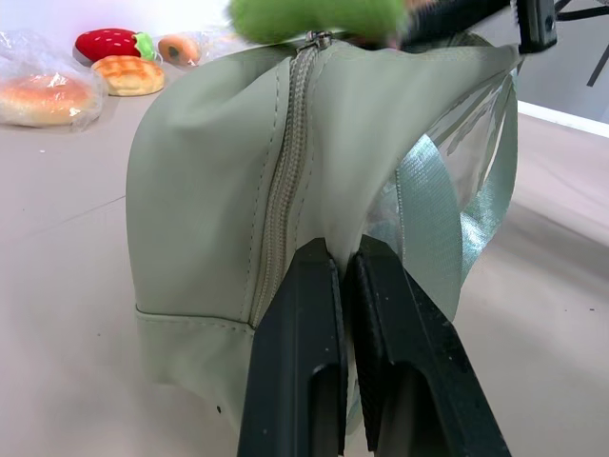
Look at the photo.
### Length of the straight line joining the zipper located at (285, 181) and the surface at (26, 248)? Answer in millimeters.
225

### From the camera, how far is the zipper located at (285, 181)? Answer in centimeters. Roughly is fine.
11

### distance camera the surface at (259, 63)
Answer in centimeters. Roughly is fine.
11

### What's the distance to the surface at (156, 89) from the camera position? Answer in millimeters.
481

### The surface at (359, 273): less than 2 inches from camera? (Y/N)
N.

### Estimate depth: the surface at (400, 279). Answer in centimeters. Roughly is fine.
7

